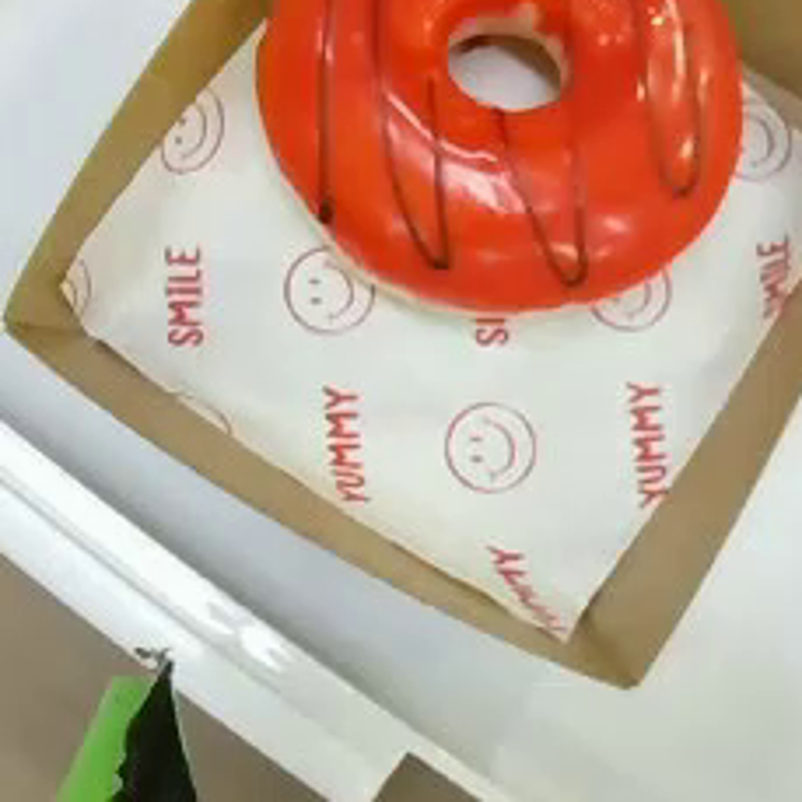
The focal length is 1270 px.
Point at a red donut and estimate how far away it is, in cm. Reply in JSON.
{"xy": [478, 204], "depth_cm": 22.0}
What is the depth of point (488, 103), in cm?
24.5
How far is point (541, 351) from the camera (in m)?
0.248
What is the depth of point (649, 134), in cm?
22.6
